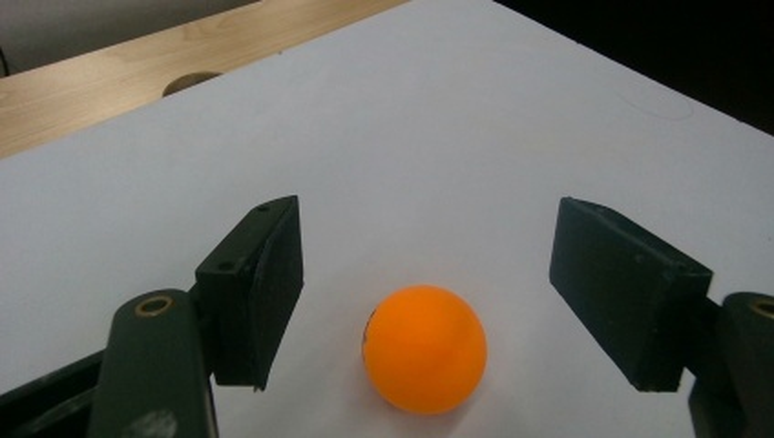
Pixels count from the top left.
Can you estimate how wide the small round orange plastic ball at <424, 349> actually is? 3.9cm
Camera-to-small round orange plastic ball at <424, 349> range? 11.6cm
